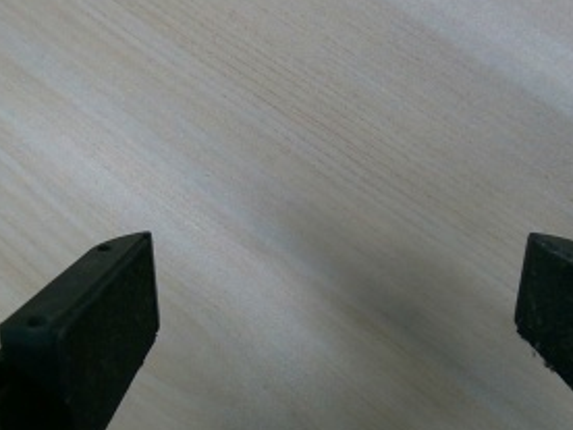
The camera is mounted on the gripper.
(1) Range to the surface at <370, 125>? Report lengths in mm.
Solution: 135 millimeters.
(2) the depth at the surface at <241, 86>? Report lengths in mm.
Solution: 142 millimeters.
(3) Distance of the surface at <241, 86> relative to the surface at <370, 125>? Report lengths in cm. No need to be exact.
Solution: 4 centimeters.
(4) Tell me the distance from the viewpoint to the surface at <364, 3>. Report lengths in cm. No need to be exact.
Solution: 13 centimeters.
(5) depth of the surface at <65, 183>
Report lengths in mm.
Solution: 156 millimeters.
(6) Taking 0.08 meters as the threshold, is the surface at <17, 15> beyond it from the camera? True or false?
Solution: True.
